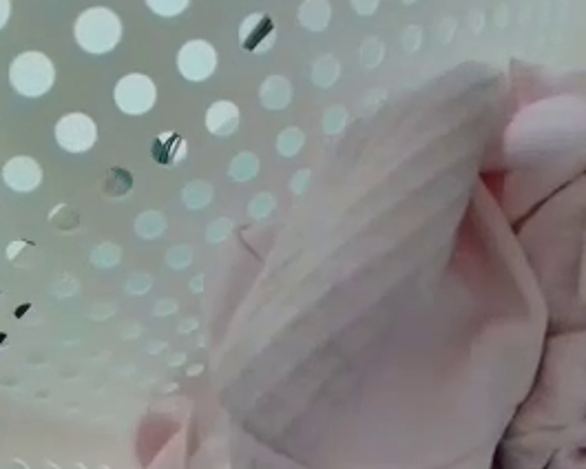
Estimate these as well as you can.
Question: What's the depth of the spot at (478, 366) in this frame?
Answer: Estimated at 6.3 centimeters.

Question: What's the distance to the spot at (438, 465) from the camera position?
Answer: Estimated at 5.7 centimeters.

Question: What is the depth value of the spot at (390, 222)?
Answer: Depth: 6.4 centimeters.

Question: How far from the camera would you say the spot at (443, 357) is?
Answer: I'd say 6.4 centimeters.

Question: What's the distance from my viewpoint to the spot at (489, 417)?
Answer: Roughly 5.9 centimeters.

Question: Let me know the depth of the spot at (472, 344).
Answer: Around 6.4 centimeters.

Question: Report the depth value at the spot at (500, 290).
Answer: Maybe 6.8 centimeters.

